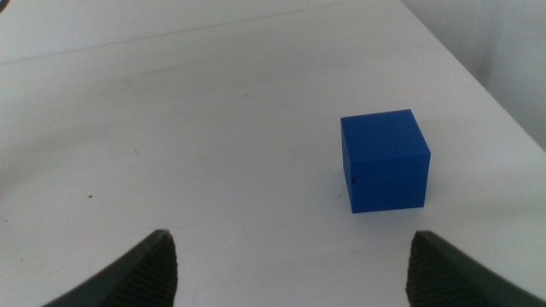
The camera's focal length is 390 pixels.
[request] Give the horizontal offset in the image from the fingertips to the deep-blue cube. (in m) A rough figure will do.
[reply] 0.07 m to the right
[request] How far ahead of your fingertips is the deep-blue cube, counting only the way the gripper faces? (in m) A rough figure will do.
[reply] 0.14 m
